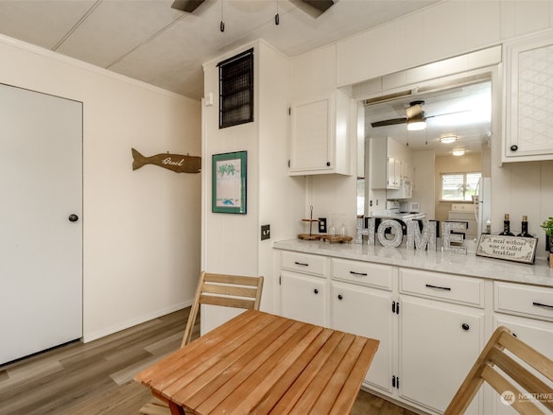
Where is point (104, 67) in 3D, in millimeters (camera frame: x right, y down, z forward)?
(-1695, -1375, 2749)

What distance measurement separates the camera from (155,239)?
325 centimetres

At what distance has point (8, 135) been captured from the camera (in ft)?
7.28

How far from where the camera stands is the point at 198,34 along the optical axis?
7.27 feet

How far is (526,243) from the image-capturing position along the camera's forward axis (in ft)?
5.53

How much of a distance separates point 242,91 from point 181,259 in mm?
2172

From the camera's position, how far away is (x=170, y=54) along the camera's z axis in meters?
2.52

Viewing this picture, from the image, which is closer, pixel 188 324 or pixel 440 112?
pixel 188 324

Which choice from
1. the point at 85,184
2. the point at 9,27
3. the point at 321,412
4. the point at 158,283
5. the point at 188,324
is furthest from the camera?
the point at 158,283

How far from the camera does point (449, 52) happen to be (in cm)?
192

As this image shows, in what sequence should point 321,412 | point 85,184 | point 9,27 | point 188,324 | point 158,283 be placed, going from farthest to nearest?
point 158,283 → point 85,184 → point 9,27 → point 188,324 → point 321,412

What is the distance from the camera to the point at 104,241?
2799 mm

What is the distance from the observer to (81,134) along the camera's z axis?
2.62 metres

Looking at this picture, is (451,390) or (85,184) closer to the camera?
(451,390)

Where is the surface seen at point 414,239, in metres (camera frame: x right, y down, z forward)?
(1.03, 0.24, 2.16)

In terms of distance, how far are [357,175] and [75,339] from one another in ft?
9.97

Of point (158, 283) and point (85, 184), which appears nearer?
point (85, 184)

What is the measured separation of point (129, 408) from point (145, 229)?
1778 millimetres

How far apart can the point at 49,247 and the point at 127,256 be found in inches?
27.6

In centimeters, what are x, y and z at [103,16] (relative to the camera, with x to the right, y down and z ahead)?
(-125, -138, 202)

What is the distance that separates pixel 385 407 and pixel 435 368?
441 millimetres

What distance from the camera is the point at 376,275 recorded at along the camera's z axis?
189 centimetres

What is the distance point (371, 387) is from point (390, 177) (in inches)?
62.8
